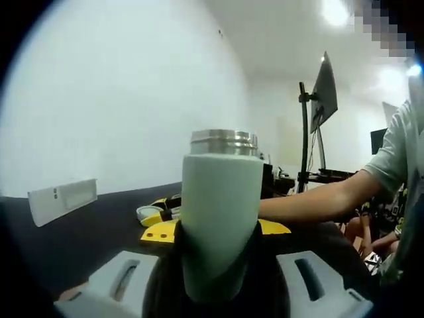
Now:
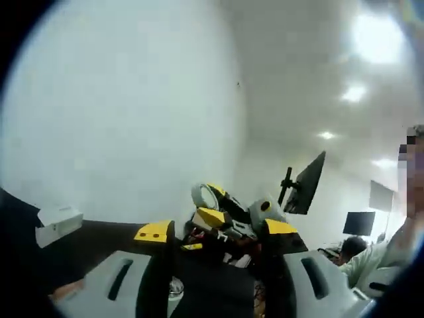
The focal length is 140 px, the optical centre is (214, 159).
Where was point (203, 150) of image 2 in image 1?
[209, 95]
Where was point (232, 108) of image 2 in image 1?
[223, 55]
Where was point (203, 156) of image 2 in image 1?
[212, 102]
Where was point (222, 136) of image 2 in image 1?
[224, 81]
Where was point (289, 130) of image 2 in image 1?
[286, 63]
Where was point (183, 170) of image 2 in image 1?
[197, 117]
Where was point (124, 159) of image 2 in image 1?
[130, 111]
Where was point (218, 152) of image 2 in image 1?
[226, 97]
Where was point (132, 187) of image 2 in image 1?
[148, 140]
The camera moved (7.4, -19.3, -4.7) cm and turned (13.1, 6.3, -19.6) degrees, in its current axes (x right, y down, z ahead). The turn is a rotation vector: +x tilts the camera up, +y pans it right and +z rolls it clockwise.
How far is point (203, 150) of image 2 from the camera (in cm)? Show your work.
In image 1: (209, 95)
Lens distortion: too large to triangulate
Depth ≈ 117.1 cm
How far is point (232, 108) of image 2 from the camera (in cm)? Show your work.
In image 1: (223, 55)
Lens distortion: too large to triangulate
Depth ≈ 151.2 cm
